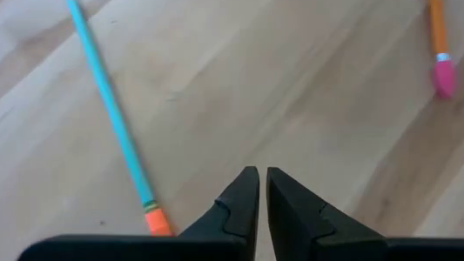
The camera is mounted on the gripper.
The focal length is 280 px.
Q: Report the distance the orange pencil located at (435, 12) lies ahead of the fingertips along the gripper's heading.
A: About 13.1 centimetres.
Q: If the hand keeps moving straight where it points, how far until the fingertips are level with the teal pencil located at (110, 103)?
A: About 8.2 centimetres.
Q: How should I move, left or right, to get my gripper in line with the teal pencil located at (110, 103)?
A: Left.
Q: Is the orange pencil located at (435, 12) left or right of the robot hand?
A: Right.
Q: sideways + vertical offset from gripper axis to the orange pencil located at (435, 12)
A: Right: 13.5 centimetres, up: 6.8 centimetres.
